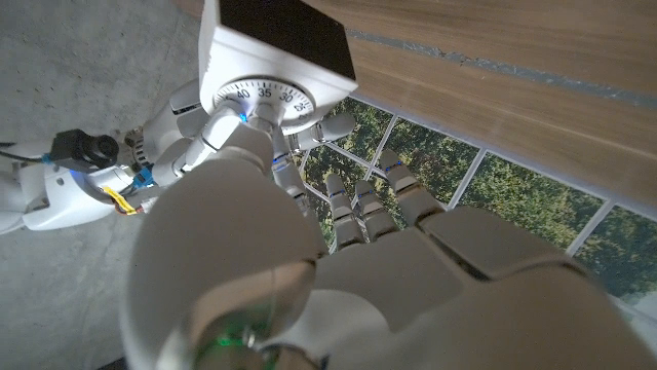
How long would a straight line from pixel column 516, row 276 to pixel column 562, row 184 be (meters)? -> 0.535m
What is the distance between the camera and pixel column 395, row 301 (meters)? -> 0.057m
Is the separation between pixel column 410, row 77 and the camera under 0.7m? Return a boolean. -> True
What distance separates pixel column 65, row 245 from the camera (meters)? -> 0.798m
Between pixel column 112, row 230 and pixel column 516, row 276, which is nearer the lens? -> Pixel column 516, row 276
